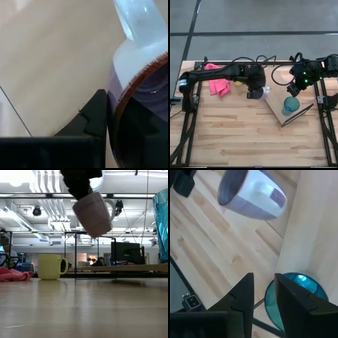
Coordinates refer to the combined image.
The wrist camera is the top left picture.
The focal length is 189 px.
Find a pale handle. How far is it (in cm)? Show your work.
Position in the image: (136, 10)
Edges: (120, 21), (155, 4)
Size in pixels = √((155 − 120)² + (21 − 4)²) = 39 px
Real size ≈ 2.0 cm
Depth = focal length × real size ÷ size in pixels = 189 × 2.0 ÷ 39 = 9.7 cm
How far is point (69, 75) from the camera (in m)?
0.295
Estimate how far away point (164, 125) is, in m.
0.064
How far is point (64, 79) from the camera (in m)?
0.296
